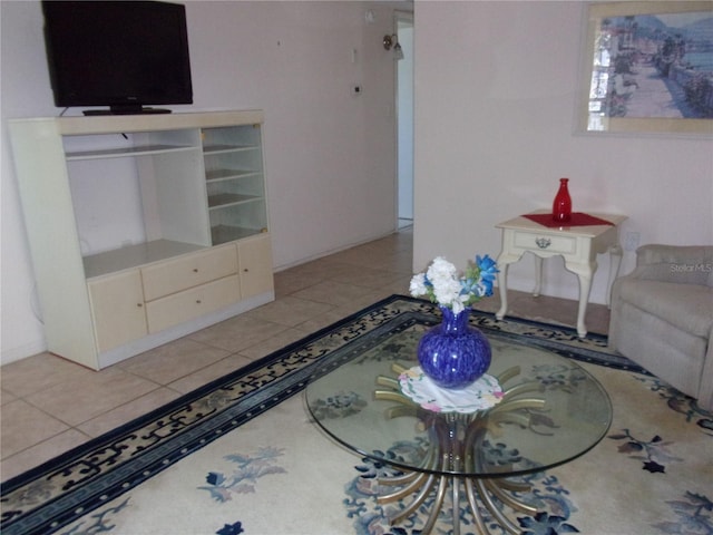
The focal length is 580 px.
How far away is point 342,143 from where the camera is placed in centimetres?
529

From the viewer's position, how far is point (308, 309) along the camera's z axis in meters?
3.86

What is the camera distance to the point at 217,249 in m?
3.57

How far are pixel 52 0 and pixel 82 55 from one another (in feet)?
0.88

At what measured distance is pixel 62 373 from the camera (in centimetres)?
301

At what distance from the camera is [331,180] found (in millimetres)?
5238

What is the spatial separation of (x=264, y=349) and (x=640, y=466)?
6.35 ft

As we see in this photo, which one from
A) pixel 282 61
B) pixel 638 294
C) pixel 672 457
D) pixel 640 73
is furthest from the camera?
pixel 282 61

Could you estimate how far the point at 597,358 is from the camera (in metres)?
3.03

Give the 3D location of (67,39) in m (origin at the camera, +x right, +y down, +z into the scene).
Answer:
(-1.43, -1.13, 2.85)

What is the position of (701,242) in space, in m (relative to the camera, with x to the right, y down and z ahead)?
(2.02, -0.15, 3.38)

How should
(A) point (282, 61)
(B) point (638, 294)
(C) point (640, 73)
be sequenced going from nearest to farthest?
(B) point (638, 294) < (C) point (640, 73) < (A) point (282, 61)

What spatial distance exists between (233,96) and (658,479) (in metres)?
3.55

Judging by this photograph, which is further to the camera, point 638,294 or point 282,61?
point 282,61

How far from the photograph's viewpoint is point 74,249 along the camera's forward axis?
2867mm

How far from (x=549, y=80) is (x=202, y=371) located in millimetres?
2758

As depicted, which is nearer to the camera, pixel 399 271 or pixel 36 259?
pixel 36 259

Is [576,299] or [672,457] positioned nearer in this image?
[672,457]

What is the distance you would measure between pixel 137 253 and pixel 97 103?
2.90 feet

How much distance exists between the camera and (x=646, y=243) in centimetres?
357

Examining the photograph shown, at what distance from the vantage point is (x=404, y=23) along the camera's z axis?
5.91 metres

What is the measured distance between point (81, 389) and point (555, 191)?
3057 mm

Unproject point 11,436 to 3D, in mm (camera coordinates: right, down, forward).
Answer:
(-1472, 720, 2461)
